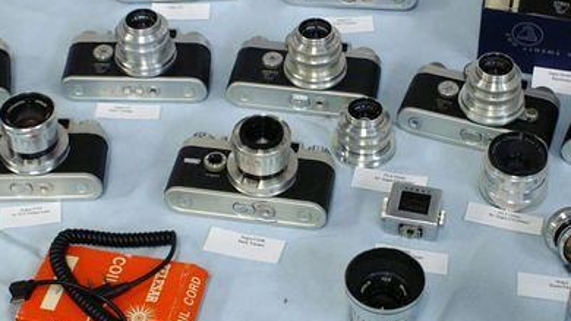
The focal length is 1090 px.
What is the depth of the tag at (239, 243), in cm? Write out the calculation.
Edge pixels: (205, 238), (282, 253)
Actual size ≈ 6.1 cm
Apparent size = √((282 − 205)² + (253 − 238)²) = 78 px
Distance = focal length × actual size / apparent size = 1090 × 6.1 / 78 = 85.2 cm
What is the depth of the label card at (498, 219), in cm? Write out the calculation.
Edge pixels: (465, 211), (542, 228)
Actual size ≈ 6.4 cm
Apparent size = √((542 − 465)² + (228 − 211)²) = 79 px
Distance = focal length × actual size / apparent size = 1090 × 6.4 / 79 = 88.3 cm
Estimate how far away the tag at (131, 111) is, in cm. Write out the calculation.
Edge pixels: (94, 110), (160, 112)
Actual size ≈ 5.9 cm
Apparent size = √((160 − 94)² + (112 − 110)²) = 66 px
Distance = focal length × actual size / apparent size = 1090 × 5.9 / 66 = 97.4 cm
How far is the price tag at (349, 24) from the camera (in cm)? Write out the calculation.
Edge pixels: (324, 19), (373, 18)
Actual size ≈ 4.7 cm
Apparent size = √((373 − 324)² + (19 − 18)²) = 49 px
Distance = focal length × actual size / apparent size = 1090 × 4.7 / 49 = 104.6 cm
